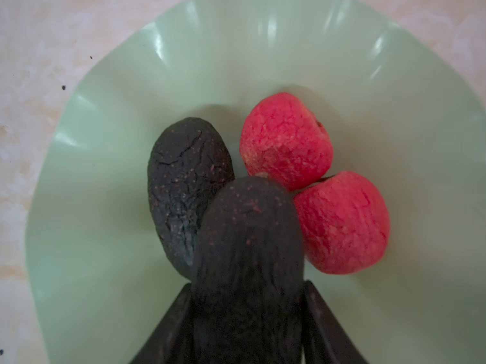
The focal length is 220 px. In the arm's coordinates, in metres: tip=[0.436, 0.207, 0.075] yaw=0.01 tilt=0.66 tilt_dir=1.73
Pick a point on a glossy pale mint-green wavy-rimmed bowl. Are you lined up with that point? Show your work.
Glossy pale mint-green wavy-rimmed bowl: at (435, 306)
Going straight down, the gripper lands at: (242, 293)
Error right in the image ≈ 0.089 m
Error up in the image ≈ -0.008 m
Image right, in the arm's axes = (cos(yaw), sin(yaw)) = (cos(0.01), sin(0.01)) = (1.000, 0.010)
Image up, in the arm's axes = (-sin(yaw), cos(yaw)) = (-0.010, 1.000)
Move = error right · image right + error up · image up = 0.089 · (1.000, 0.010) + (-0.008) · (-0.010, 1.000) = (0.089, -0.007) m
Target = tip + move = (0.436, 0.207) + (0.089, -0.007) = (0.525, 0.200) m
Distance to move = √(0.089² + (-0.007)²) = 0.089 m
Lined up (within 0.02 m)? 0.089 ≥ 0.02, so no
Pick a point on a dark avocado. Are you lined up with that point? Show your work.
Dark avocado: at (190, 163)
Going straight down, the gripper lands at: (242, 293)
Error right in the image ≈ -0.029 m
Error up in the image ≈ 0.057 m
Image right, in the arm's axes = (cos(yaw), sin(yaw)) = (cos(0.01), sin(0.01)) = (1.000, 0.010)
Image up, in the arm's axes = (-sin(yaw), cos(yaw)) = (-0.010, 1.000)
Move = error right · image right + error up · image up = -0.029 · (1.000, 0.010) + 0.057 · (-0.010, 1.000) = (-0.030, 0.057) m
Target = tip + move = (0.436, 0.207) + (-0.030, 0.057) = (0.406, 0.264) m
Distance to move = √((-0.030)² + 0.057²) = 0.064 m
Lined up (within 0.02 m)? 0.064 ≥ 0.02, so no
